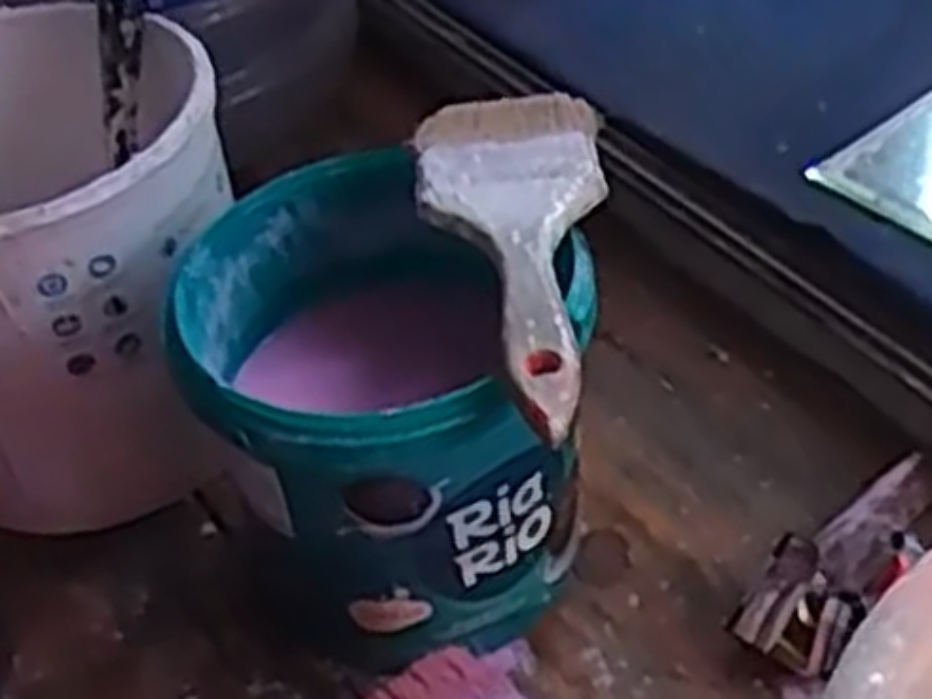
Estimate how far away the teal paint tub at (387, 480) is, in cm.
60.5
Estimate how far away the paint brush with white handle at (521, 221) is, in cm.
55.2
